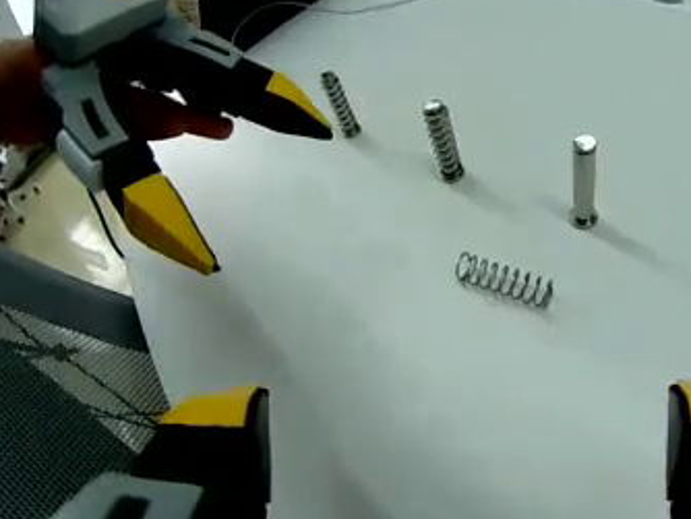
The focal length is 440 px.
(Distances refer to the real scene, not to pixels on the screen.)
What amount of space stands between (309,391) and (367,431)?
4.0 centimetres

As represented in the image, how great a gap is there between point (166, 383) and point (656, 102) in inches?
15.76

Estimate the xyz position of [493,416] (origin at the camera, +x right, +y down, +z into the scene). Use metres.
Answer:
(0.062, 0.073, 0.181)

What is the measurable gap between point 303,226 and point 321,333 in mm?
89

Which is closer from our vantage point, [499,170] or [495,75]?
[499,170]

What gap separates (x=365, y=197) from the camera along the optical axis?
0.982 feet

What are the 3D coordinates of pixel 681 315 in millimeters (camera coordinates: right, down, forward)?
(156, 34, 162)

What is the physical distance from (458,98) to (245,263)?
0.695 feet

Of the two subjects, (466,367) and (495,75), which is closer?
(466,367)

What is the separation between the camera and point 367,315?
242 mm

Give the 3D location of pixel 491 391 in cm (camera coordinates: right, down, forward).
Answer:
(6.4, 6.3, 18.9)

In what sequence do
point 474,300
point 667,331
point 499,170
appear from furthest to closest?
point 499,170 > point 474,300 > point 667,331

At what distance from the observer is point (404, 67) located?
0.390m

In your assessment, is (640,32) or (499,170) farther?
(640,32)

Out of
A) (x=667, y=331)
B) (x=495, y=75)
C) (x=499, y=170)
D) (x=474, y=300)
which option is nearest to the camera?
(x=667, y=331)

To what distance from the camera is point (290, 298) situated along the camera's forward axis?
0.892 ft

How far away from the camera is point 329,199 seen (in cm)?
31.3

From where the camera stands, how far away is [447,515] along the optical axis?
16.4 centimetres

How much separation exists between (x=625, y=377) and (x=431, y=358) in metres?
0.094

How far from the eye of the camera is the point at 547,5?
379 millimetres

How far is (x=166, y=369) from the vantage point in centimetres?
28.0

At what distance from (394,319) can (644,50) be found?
313 millimetres

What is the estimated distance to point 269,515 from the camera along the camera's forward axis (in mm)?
194
